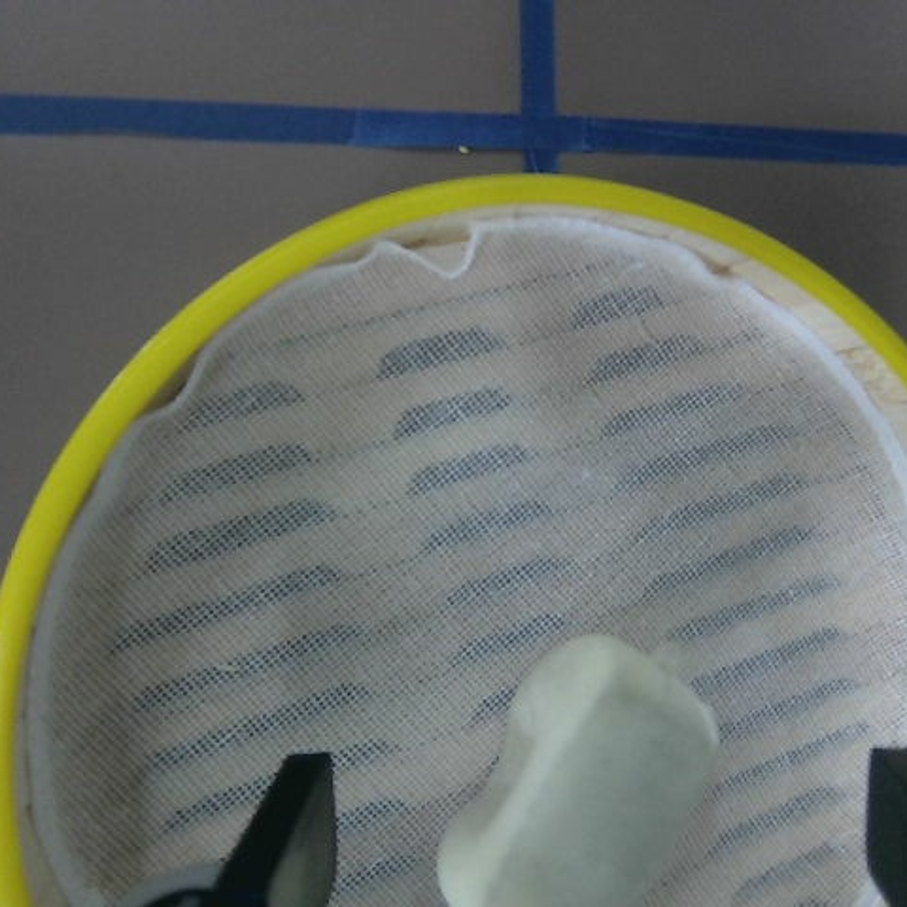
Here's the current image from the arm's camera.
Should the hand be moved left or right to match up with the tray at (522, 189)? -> left
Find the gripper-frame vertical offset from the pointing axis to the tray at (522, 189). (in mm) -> up: 110 mm
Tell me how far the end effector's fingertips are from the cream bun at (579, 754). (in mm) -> about 45 mm
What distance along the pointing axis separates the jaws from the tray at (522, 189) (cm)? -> about 3.3 cm
